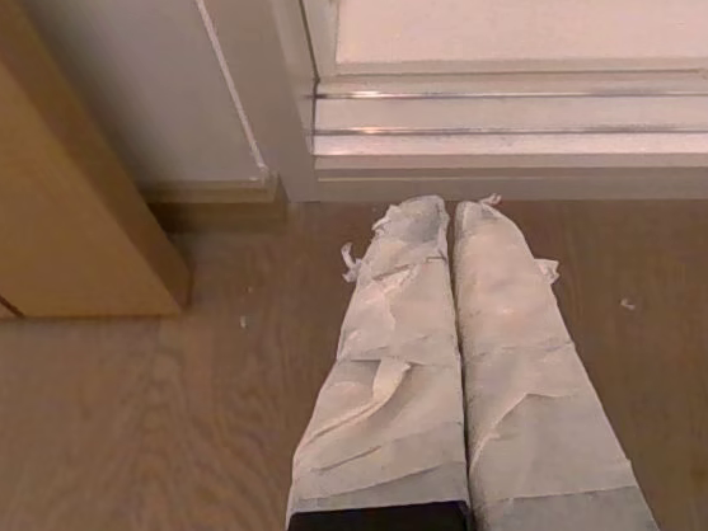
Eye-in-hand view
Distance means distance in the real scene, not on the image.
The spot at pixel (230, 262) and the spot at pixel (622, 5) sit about 442 mm from each other.
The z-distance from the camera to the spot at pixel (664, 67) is 752 mm.
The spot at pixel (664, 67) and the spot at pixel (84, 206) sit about 523 mm from each other.
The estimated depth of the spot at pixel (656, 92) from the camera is 743 mm.
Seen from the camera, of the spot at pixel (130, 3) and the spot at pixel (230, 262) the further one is the spot at pixel (230, 262).
